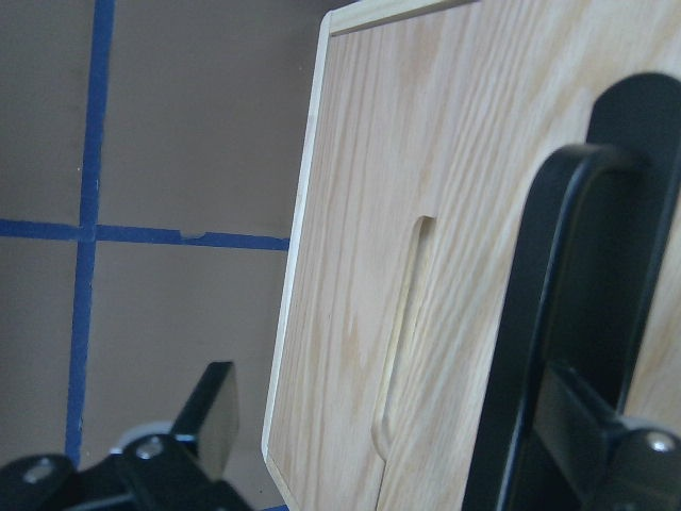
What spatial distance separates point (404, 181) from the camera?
0.772 ft

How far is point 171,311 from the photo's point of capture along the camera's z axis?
334 millimetres

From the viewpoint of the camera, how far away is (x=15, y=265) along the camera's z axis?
0.28 metres

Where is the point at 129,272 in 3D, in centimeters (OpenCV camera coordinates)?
(-13.9, 1.2, 31.5)

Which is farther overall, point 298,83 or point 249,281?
point 249,281

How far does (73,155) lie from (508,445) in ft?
0.89

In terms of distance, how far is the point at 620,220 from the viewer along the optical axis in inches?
5.27

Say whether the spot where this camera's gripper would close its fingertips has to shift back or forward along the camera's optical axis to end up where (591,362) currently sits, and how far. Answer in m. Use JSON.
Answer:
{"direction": "back", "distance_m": 0.019}

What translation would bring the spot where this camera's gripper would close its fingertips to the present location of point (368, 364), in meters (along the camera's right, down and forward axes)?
(-0.001, 0.018, 0.097)

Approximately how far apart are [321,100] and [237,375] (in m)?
0.20

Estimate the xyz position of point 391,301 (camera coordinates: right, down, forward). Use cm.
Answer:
(2.0, 2.3, 24.1)

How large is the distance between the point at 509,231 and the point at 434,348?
62 millimetres

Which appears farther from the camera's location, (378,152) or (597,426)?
(378,152)

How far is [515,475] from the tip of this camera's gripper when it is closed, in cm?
4.7

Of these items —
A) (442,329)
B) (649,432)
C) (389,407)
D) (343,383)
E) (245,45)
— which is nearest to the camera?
(649,432)

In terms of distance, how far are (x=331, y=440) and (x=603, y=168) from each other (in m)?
0.22

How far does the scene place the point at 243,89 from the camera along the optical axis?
31.6 centimetres

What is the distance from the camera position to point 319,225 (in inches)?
12.45

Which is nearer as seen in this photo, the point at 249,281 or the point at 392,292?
the point at 392,292

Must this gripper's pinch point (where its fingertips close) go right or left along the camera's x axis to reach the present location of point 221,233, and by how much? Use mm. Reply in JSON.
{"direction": "left", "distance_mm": 97}

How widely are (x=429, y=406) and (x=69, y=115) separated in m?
0.25

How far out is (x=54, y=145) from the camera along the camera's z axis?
278mm

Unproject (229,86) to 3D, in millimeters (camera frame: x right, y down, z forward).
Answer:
(-75, -105, 312)

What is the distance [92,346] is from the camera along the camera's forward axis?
0.32m

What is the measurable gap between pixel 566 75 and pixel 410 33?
3.93 inches

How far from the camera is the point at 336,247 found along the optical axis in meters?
0.29

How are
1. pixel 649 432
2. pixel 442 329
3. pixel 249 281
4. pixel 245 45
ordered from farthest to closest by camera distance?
pixel 249 281
pixel 245 45
pixel 442 329
pixel 649 432
